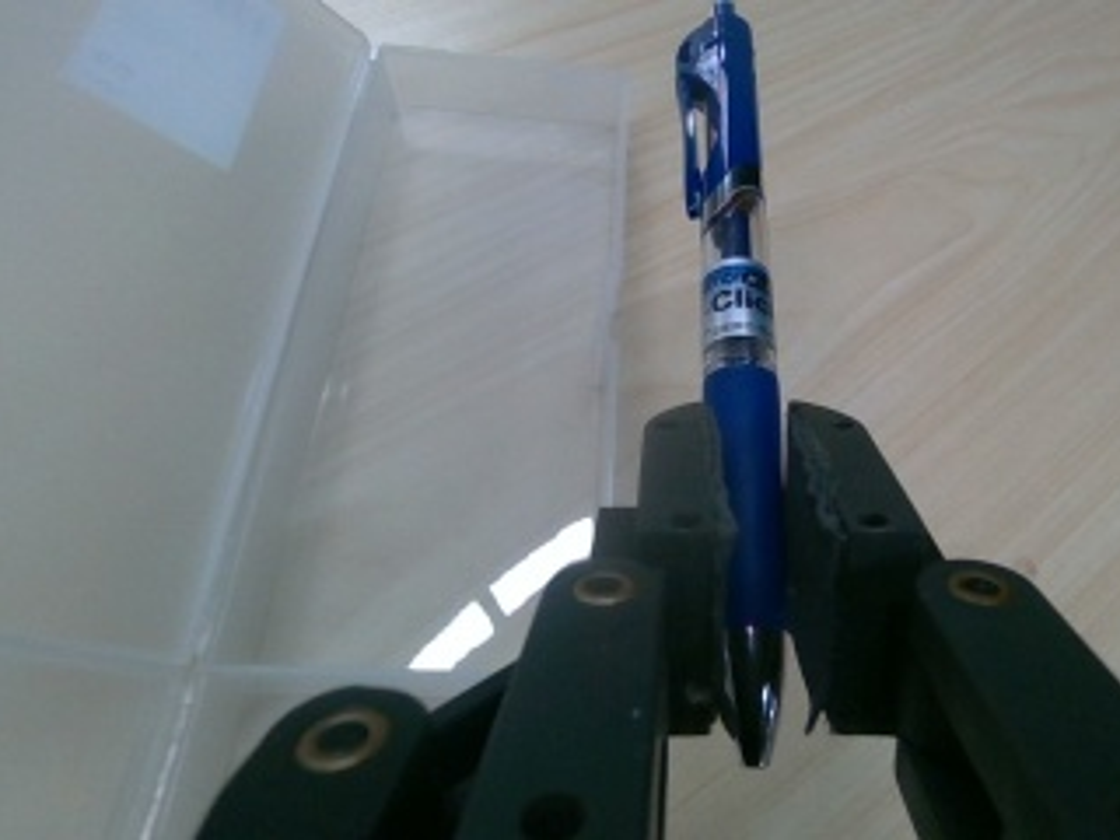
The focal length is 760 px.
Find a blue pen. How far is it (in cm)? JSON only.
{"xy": [715, 57], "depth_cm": 14.9}
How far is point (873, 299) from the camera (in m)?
0.22
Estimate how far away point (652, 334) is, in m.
0.20
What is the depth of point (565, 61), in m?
0.25
